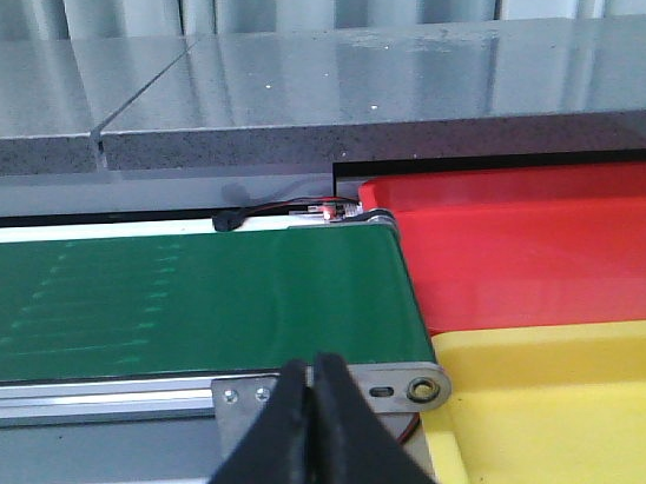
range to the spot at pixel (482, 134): 21.6 inches.
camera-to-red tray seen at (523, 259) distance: 19.8 inches.
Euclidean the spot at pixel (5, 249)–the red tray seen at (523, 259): 15.9 inches.
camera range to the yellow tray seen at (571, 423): 13.1 inches.
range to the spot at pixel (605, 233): 21.1 inches.
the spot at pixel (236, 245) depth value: 15.5 inches.
